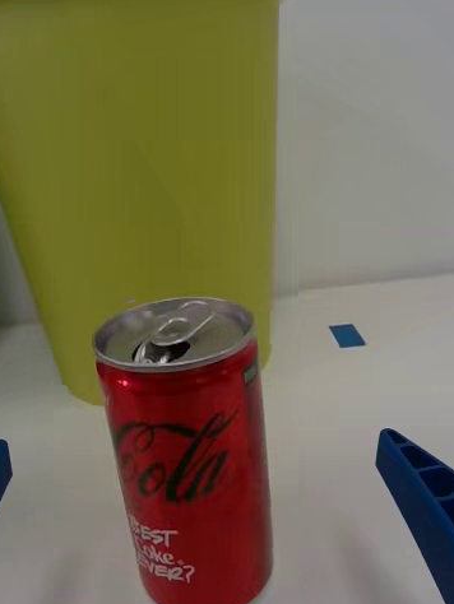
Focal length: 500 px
Relative to the camera, is the spot at (115, 170) farther off than the red can located at (188, 459)? Return a boolean.
True
From where this photo was taken, how far away is the light green bin located at (125, 152) (cm)?
24.2cm
Compared with the spot at (137, 84), is the spot at (281, 342) farther from the camera? Return a boolean.
True
From where the camera stands, is the spot at (211, 498) or the spot at (9, 190) closer?
The spot at (211, 498)
The spot at (222, 105) — depth (cm)?
25.1cm
Tell me how far into the scene the spot at (310, 89) sits, measured from the camera. In cm, please.
41.5cm
What's the 3D distance the red can located at (188, 459) to the spot at (222, 105) (cm)?
18.0cm
